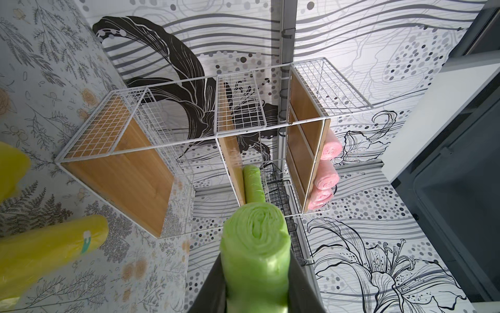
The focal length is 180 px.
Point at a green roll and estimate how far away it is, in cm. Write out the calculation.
Pixel: (256, 237)
Edge pixels: (221, 257), (289, 257)
Size in the image = 289 − 221 = 68 px
Physical size ≈ 2.7 cm
Depth = focal length × physical size ÷ size in the image = 180 × 2.7 ÷ 68 = 7.1 cm
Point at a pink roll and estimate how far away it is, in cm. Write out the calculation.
Pixel: (327, 178)
Edge pixels: (324, 189), (331, 162)
Size in the image = √((331 − 324)² + (189 − 162)²) = 28 px
Physical size ≈ 5.5 cm
Depth = focal length × physical size ÷ size in the image = 180 × 5.5 ÷ 28 = 35.4 cm
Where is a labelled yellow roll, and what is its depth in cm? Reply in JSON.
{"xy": [58, 237], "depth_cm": 21.2}
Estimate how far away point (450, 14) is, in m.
0.45
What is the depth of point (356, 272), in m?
0.64
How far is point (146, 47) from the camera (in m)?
0.42
